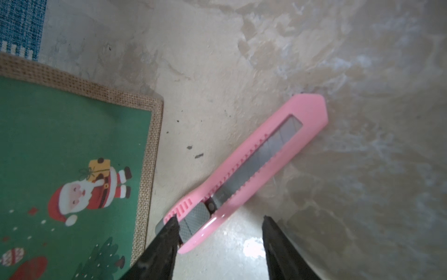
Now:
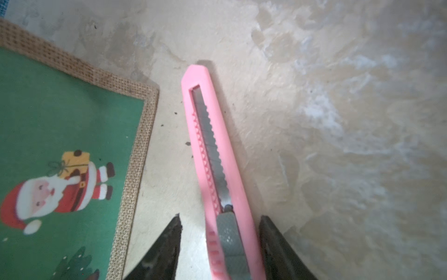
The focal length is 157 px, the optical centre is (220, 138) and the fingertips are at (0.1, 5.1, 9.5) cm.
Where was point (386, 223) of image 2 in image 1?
[364, 215]
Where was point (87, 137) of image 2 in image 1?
[107, 147]
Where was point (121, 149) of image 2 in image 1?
[135, 155]
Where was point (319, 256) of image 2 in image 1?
[304, 246]
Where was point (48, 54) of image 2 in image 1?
[72, 84]
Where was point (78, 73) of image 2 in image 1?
[96, 95]
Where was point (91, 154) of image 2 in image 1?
[111, 160]
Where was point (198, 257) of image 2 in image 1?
[202, 246]
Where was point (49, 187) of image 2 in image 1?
[81, 189]
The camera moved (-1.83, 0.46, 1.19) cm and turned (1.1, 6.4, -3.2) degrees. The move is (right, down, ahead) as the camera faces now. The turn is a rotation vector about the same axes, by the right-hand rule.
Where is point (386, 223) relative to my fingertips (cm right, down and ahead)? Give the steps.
Same point in image 1: (364, 215)
Lens distortion: small
Without the rotation = (364, 215) rotated by (-1.1, -6.4, 3.2) degrees = (332, 219)
Shift in x = 332 - 386 = -54 px
Pixels from centre = 332 - 220 = 112 px
Depth = (focal length * move right - pixels from centre * move ahead) / shift = (157 * (-1.83) - 112 * 1.19) / (-54) = (-287.31 - 133.28) / (-54) = -420.59 / (-54) = 7.8 cm
Right of the camera ~ 8.2 cm
Down from the camera ~ 3.9 cm
Offset = (right, down, depth) - fingertips = (8.2, 3.9, 7.8) - (0.1, 5.1, 9.5) = (8.1, -1.2, -1.7) cm
Is that point where the fingertips would close? no
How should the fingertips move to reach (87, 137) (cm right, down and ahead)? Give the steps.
Same point in image 1: (107, 147)
Lens distortion: small
Without the rotation = (107, 147) rotated by (-1.1, -6.4, 3.2) degrees = (77, 144)
Shift in x = 77 - 87 = -10 px
Pixels from centre = 77 - 220 = -143 px
Depth = (focal length * move right - pixels from centre * move ahead) / shift = (157 * (-1.83) - (-143) * 1.19) / (-10) = (-287.31 - (-170.17)) / (-10) = -117.14 / (-10) = 11.7 cm
Right of the camera = (x - centre x) * depth / focal length = (87 - 220) * 11.7 / 157 = -9.9 cm
Down from the camera = (y - centre y) * depth / focal length = (137 - 138) * 11.7 / 157 = -0.1 cm
Offset = (right, down, depth) - fingertips = (-9.9, -0.1, 11.7) - (0.1, 5.1, 9.5) = (-10.0, -5.2, 2.2) cm
Is that point where the fingertips would close? no
